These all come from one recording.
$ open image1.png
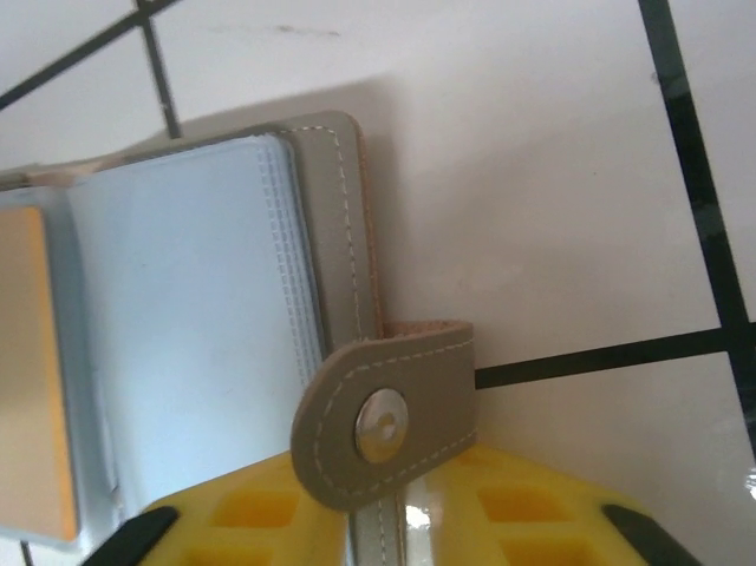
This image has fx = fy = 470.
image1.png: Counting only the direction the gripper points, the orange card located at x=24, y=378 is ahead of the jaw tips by 1.1 inches.
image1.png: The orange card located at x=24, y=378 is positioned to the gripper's left.
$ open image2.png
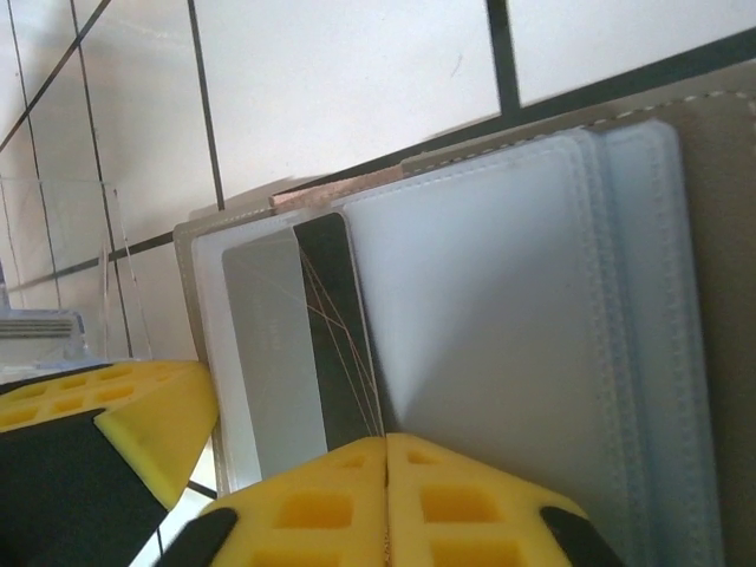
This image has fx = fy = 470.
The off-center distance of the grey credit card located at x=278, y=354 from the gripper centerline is 1.1 inches to the left.
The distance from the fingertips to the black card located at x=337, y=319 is 1.2 inches.
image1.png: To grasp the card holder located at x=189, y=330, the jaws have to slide left.
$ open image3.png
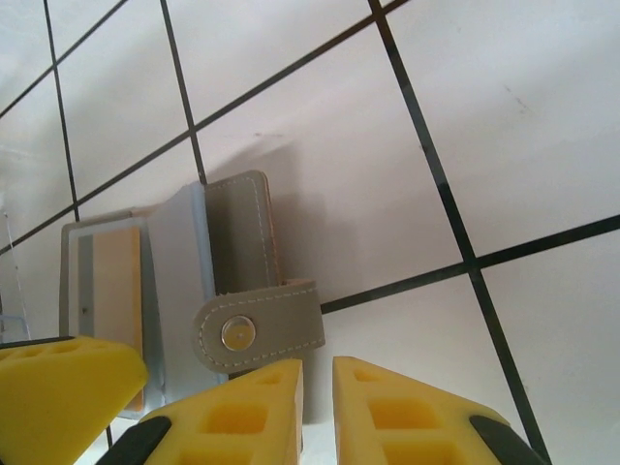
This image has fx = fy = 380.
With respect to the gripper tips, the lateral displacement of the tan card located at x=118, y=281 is 3.7 inches to the left.
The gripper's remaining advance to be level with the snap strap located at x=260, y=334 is 0.6 inches.
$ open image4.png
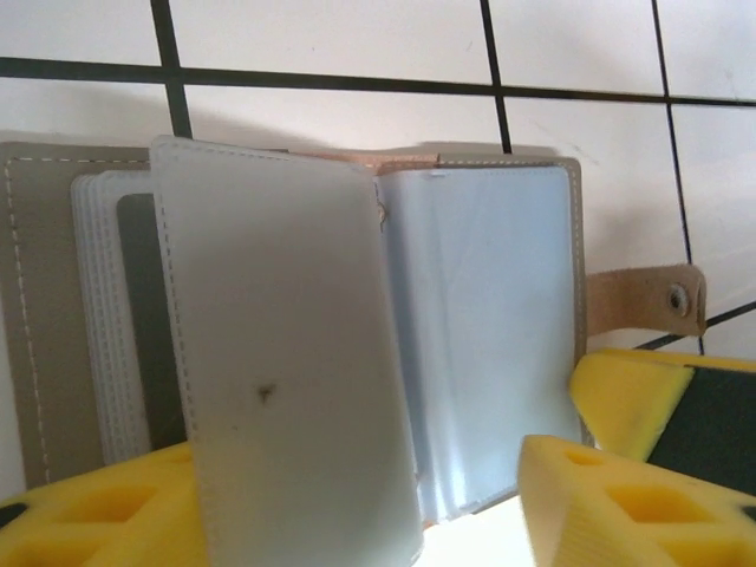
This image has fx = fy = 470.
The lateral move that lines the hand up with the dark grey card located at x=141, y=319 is 1.9 inches to the left.
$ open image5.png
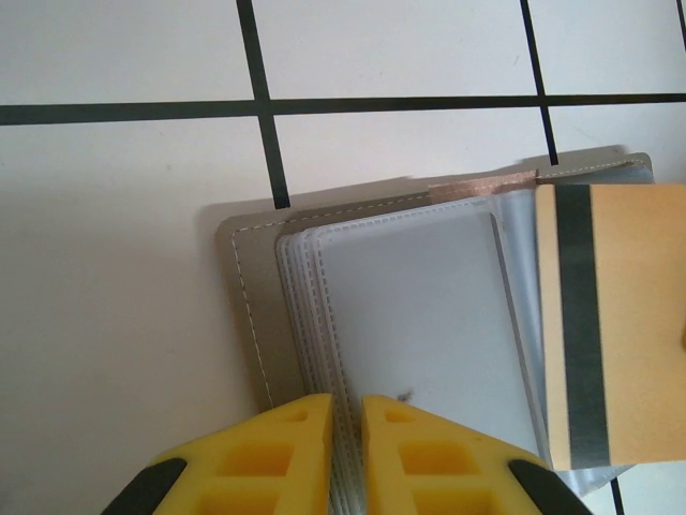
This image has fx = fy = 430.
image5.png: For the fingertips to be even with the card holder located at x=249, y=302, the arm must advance 0.5 inches.
